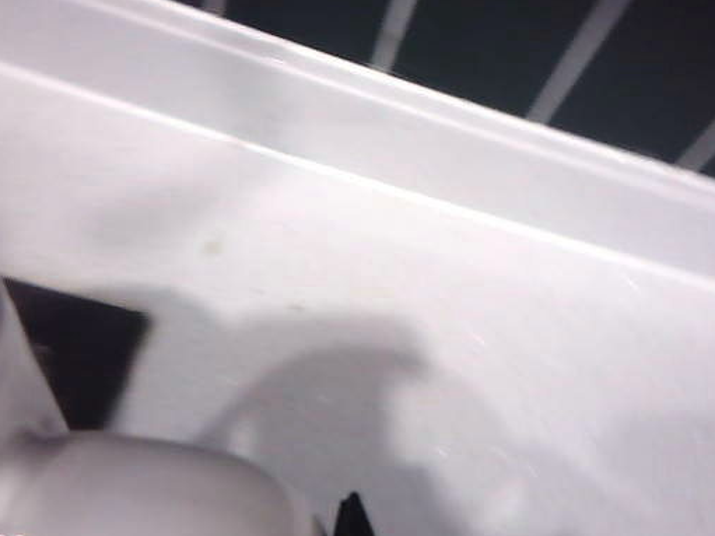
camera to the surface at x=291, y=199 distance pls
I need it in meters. 0.312 meters
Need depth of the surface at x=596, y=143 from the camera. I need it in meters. 0.298 meters
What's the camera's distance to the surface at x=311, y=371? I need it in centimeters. 26.1 centimeters
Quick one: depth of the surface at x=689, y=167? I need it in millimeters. 298 millimeters
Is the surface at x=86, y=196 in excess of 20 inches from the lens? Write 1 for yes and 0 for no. 0
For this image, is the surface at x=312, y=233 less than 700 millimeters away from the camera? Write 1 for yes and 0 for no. 1
